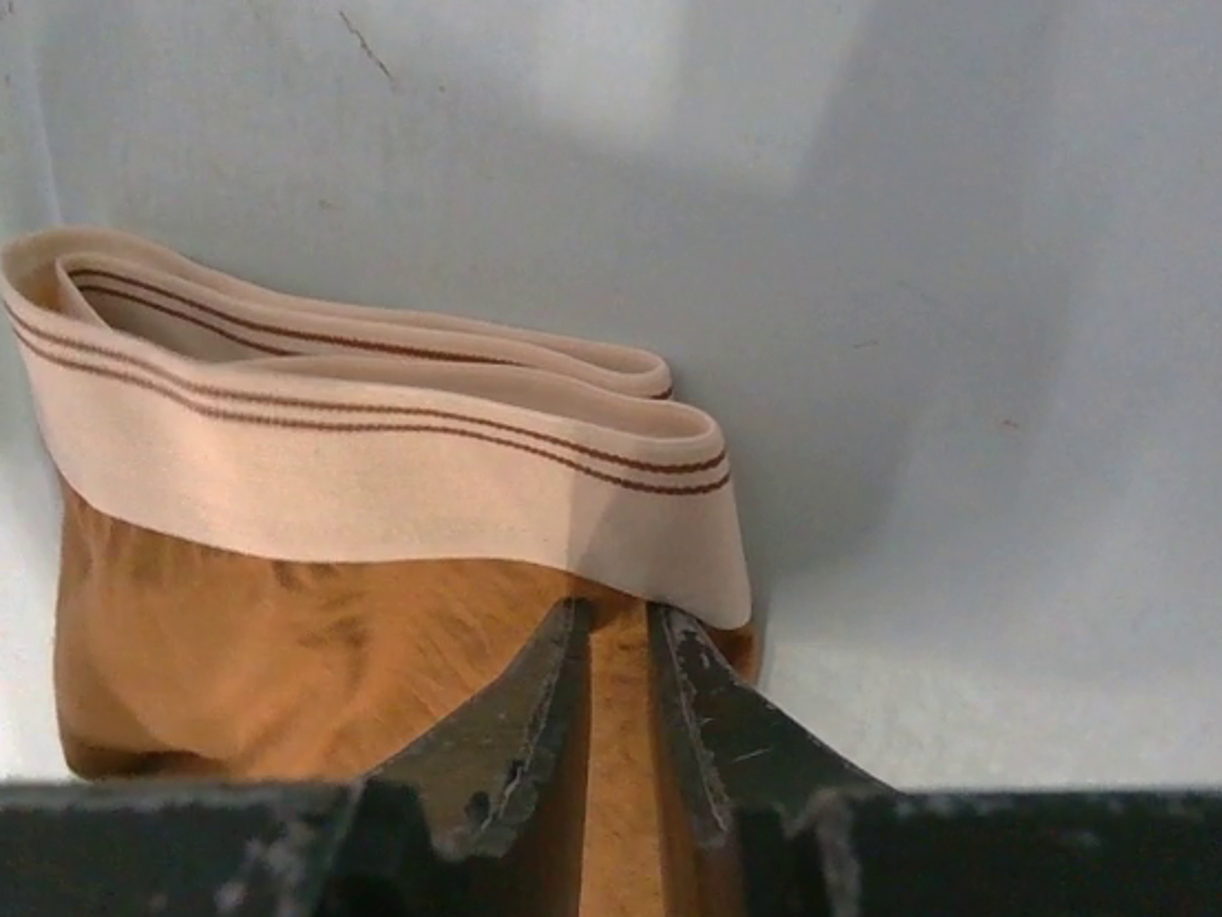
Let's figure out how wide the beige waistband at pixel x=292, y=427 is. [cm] It's about 4.3 cm across.
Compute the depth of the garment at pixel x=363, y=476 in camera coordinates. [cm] It's about 15.4 cm away.
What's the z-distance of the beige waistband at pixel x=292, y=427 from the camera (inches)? 6.0 in or so.
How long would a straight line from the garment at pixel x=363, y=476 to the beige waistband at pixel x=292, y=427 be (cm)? Roughly 1.4 cm in a straight line.
